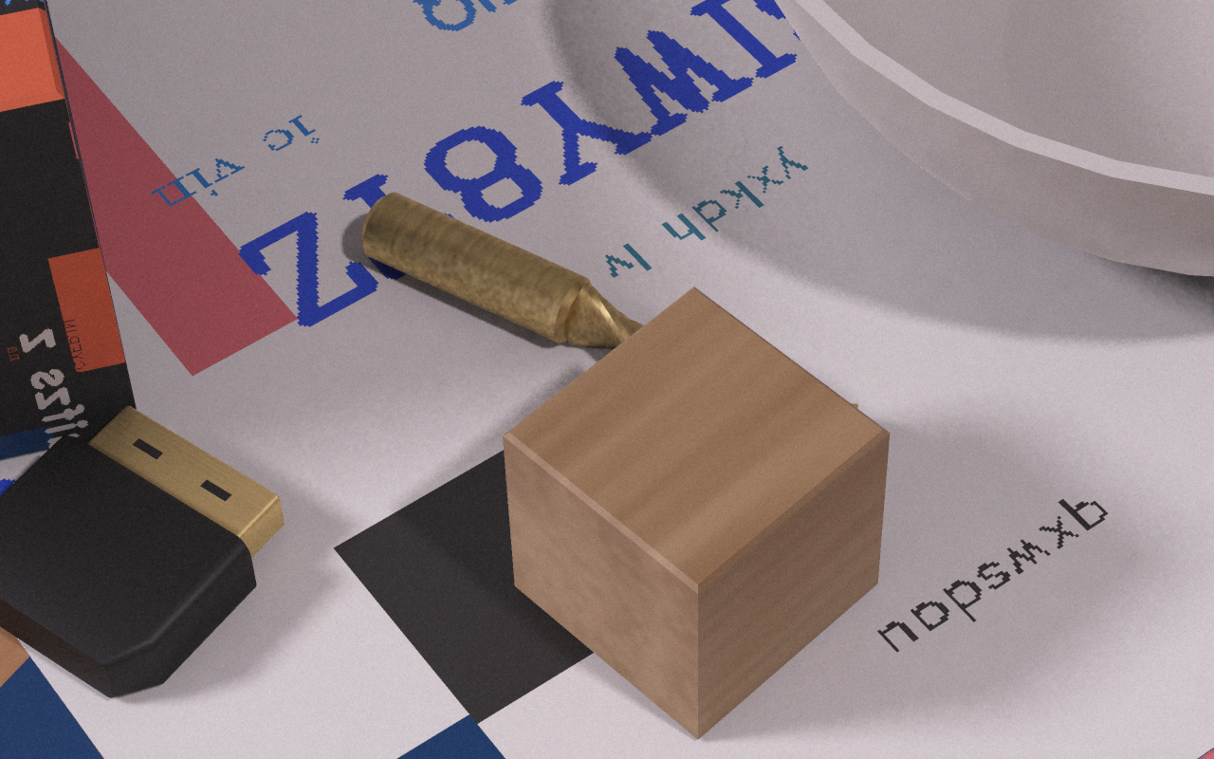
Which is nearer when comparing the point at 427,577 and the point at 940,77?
the point at 427,577

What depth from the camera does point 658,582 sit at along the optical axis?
387 mm

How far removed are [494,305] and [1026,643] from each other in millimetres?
92

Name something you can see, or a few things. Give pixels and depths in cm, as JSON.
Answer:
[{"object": "plug", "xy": [128, 551], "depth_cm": 41.6}]

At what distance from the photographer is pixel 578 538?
39.8 cm

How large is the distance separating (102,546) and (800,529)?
95 mm

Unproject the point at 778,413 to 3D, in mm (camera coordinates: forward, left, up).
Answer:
(397, -22, -4)

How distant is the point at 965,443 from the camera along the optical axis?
43.7cm

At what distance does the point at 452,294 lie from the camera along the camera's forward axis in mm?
453

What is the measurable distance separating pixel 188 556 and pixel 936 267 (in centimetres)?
12.0

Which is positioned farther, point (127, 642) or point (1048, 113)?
point (1048, 113)

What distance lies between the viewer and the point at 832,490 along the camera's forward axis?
0.393m

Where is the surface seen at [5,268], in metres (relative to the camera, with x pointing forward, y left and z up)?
(0.409, 0.079, 0.015)

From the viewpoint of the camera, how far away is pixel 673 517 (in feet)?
1.270

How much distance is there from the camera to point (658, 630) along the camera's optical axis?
1.299 feet

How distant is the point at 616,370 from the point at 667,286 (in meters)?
0.057

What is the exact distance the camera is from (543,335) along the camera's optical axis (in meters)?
0.447
